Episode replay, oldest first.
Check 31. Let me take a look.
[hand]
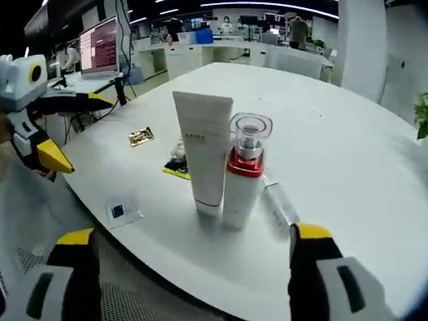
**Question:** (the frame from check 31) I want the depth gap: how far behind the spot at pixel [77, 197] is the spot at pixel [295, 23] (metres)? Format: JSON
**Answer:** {"result_m": 2.168}

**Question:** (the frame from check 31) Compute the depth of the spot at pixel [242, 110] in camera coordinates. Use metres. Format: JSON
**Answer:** {"result_m": 0.511}

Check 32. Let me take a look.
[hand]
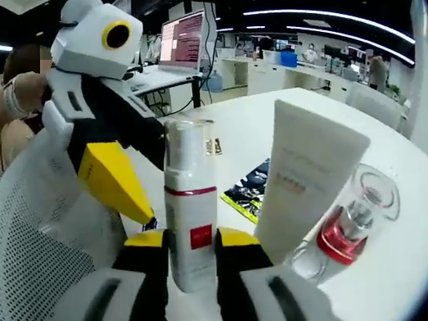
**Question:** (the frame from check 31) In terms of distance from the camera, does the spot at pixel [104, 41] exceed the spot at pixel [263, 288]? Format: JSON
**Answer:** {"result": true}

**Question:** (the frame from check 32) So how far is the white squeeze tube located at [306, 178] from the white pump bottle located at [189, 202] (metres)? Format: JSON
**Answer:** {"result_m": 0.069}

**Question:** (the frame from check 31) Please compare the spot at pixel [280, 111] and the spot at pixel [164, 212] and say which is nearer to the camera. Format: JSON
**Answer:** {"result": "spot at pixel [164, 212]"}

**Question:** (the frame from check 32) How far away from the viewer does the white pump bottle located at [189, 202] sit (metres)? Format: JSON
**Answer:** {"result_m": 0.091}

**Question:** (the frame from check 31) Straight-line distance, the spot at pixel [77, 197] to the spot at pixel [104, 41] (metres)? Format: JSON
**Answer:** {"result_m": 0.565}

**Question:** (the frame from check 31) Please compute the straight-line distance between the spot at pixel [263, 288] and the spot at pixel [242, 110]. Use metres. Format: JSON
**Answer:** {"result_m": 0.467}

